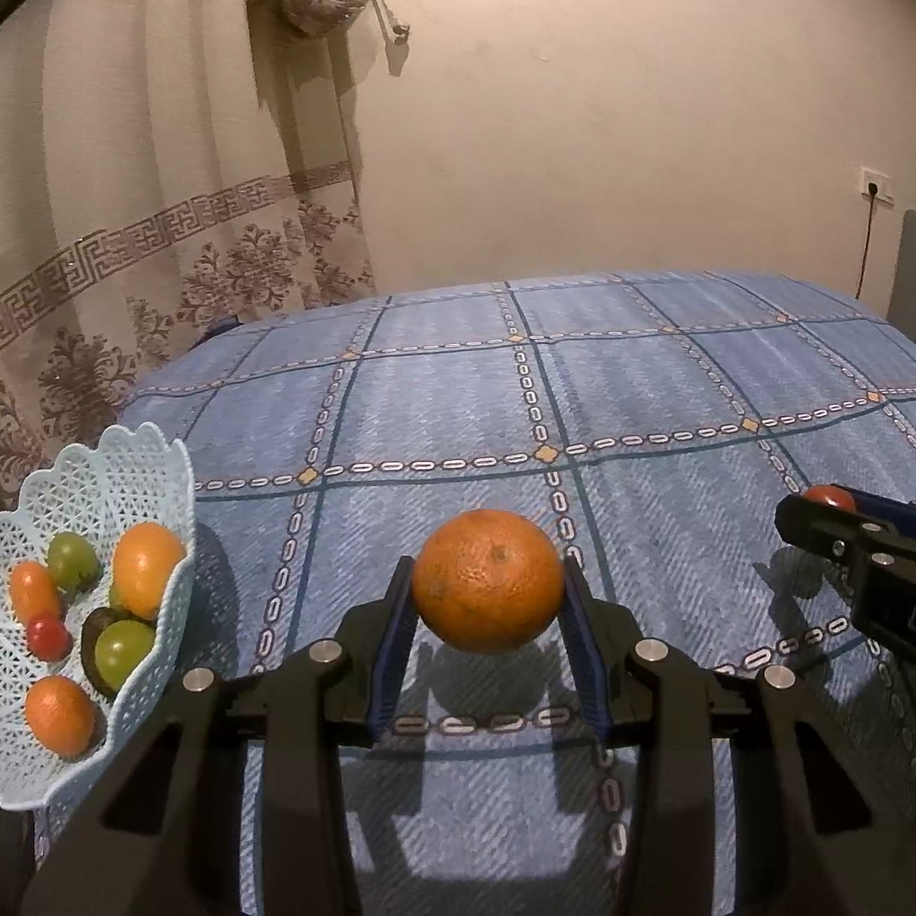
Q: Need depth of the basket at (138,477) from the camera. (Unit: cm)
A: Around 19 cm.
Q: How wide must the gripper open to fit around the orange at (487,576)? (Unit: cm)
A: Around 4 cm.
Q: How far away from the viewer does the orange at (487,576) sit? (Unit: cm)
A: Around 10 cm.
